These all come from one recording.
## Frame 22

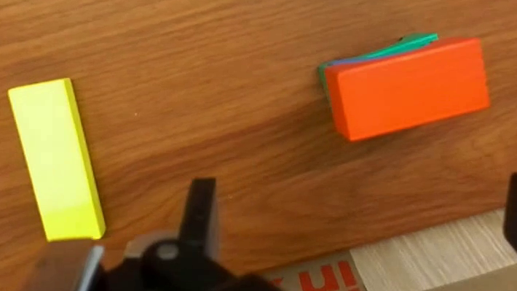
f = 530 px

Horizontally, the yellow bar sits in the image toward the left.
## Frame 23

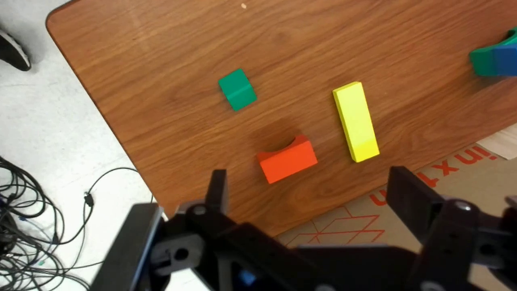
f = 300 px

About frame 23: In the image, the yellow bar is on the right.
